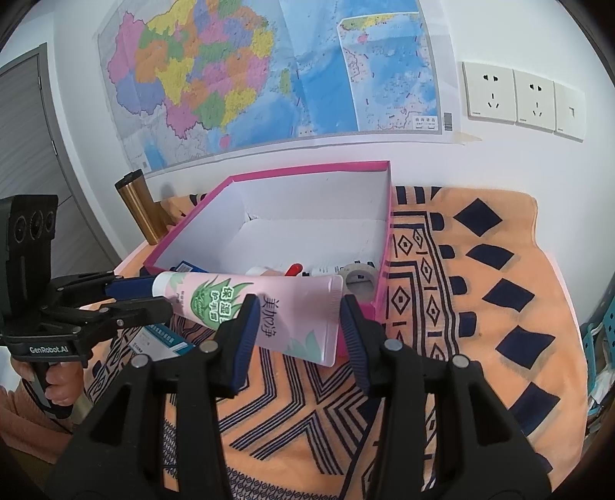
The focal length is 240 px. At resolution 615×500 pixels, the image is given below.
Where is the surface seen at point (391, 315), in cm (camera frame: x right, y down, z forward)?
(10.7, 8.5, 24.5)

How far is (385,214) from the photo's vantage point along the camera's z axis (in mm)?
363

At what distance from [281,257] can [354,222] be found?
13.5cm

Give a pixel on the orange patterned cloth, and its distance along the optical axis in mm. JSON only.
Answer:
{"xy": [481, 308], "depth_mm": 206}

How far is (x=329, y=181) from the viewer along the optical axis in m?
0.363

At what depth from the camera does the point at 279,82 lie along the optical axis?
0.330 metres

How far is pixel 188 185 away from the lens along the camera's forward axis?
583mm

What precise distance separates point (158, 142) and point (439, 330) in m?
0.728

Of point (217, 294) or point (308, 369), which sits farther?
point (308, 369)

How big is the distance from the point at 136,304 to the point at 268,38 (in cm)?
41.1

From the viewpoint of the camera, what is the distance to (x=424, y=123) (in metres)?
0.281

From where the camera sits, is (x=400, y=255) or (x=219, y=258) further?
(x=219, y=258)

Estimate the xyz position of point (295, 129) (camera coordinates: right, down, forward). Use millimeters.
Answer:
(-5, -193, 375)

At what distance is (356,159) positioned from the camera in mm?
367

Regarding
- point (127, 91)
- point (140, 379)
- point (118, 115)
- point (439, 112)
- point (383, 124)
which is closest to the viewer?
point (140, 379)

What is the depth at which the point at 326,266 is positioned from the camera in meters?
0.331

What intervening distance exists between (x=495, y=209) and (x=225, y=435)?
0.462 meters

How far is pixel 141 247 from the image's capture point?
555 mm
